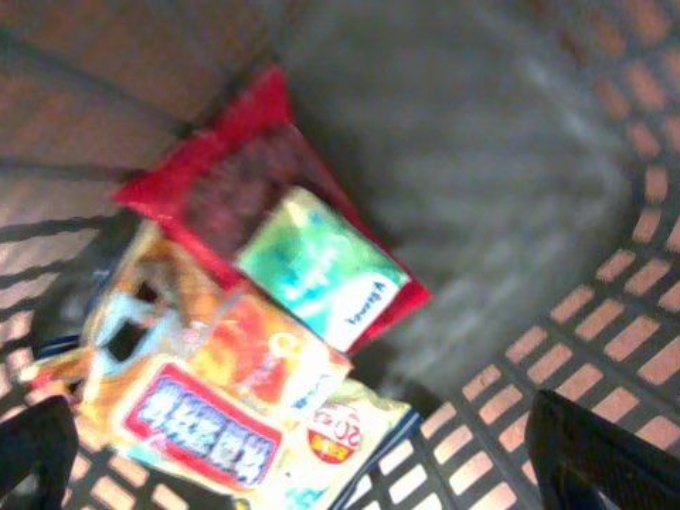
[INFO] the translucent teal packet located at (323, 271) major axis length: 0.07 meters
[INFO] grip width for the translucent teal packet located at (323, 271): 0.05 meters
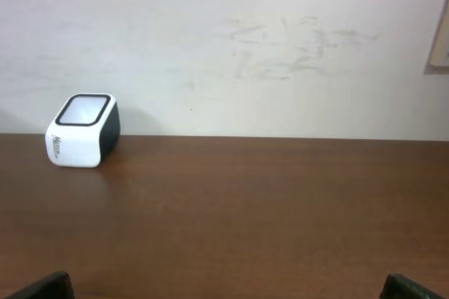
[INFO] grip width for the white barcode scanner: 0.12 meters
